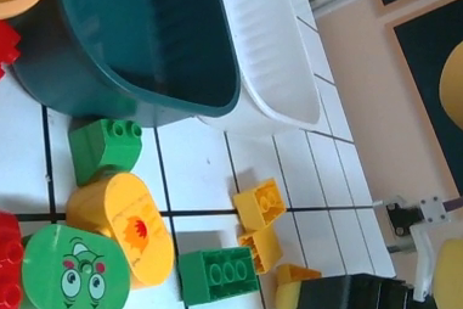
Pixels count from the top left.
Input: For the longest reach from an image edge to the dark teal tray at (x=126, y=38), should the arm enter from the left or right edge?
Output: Right
Input: Cropping away the half of the image without the part of the dark teal tray at (x=126, y=38), which half would be kept, left or right?
Output: Left
